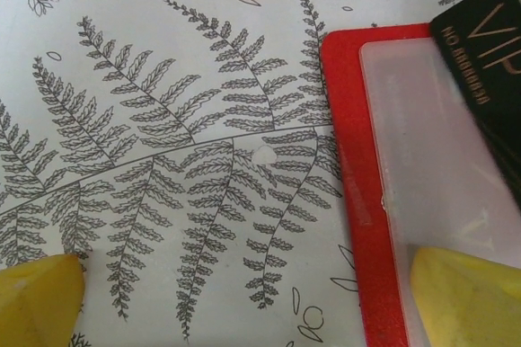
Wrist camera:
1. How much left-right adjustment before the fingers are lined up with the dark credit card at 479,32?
67 millimeters right
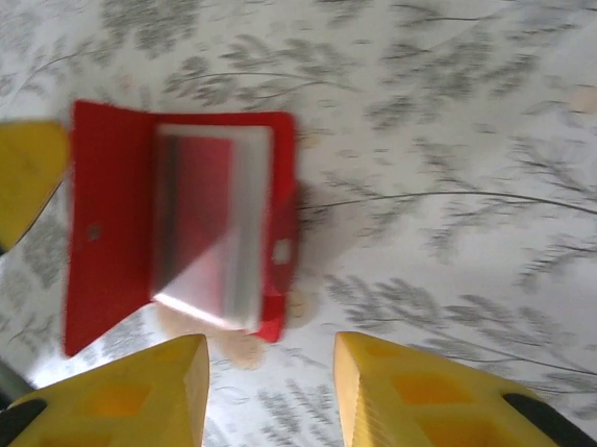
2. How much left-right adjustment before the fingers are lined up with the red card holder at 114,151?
72 millimeters left
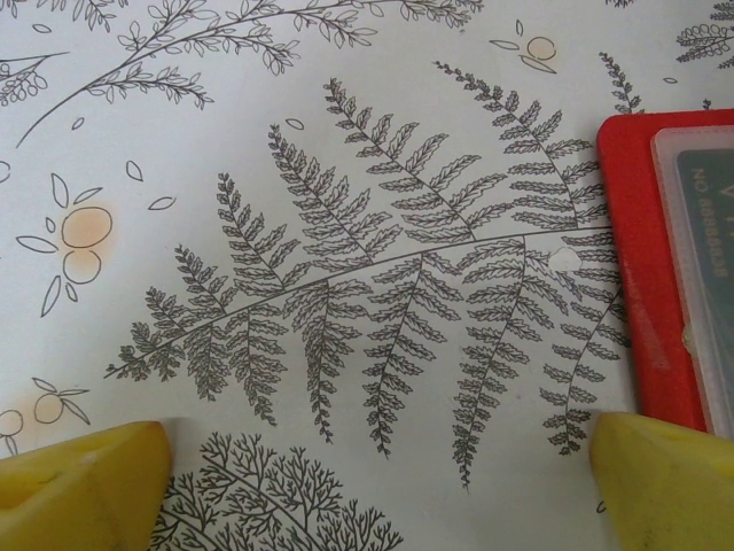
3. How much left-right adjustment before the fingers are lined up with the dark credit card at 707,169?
74 millimeters right
